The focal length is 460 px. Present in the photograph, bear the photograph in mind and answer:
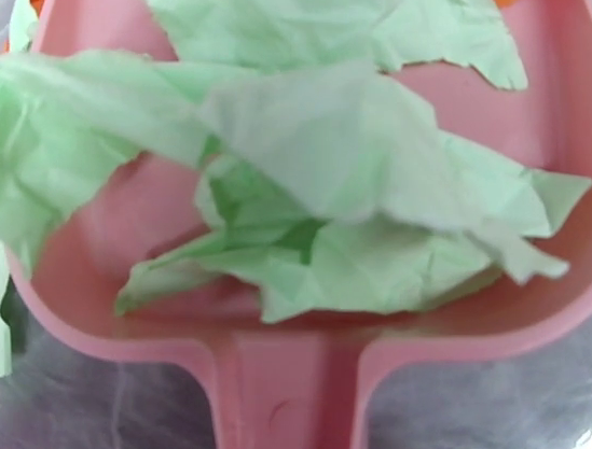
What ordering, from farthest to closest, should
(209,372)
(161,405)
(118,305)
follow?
1. (161,405)
2. (118,305)
3. (209,372)

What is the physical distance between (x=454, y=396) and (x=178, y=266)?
7.6cm

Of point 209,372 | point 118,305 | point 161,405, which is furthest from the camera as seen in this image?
point 161,405

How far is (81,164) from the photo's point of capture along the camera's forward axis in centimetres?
7.6

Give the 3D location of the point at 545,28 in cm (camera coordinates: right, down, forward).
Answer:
(6.0, -5.0, 9.0)

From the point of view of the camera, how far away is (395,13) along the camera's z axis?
0.281 feet

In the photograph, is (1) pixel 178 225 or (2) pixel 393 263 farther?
(1) pixel 178 225

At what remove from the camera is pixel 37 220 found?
75mm

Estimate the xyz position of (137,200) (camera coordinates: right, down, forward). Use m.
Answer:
(-0.039, -0.006, 0.106)

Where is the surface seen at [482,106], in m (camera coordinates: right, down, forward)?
(0.042, -0.028, 0.094)

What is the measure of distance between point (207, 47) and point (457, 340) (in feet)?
0.228

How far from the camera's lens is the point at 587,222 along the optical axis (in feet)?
0.243

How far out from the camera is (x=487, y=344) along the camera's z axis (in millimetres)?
61

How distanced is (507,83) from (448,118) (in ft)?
0.058

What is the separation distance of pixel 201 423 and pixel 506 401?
8.3 cm

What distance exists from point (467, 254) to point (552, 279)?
0.058 ft

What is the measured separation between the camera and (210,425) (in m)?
0.112

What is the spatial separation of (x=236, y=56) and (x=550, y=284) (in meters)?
0.073

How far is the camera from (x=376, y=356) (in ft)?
0.202

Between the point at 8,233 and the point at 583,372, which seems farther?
the point at 583,372

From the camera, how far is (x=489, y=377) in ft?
0.346

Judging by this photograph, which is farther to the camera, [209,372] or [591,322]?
[591,322]

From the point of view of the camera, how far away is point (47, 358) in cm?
12.8
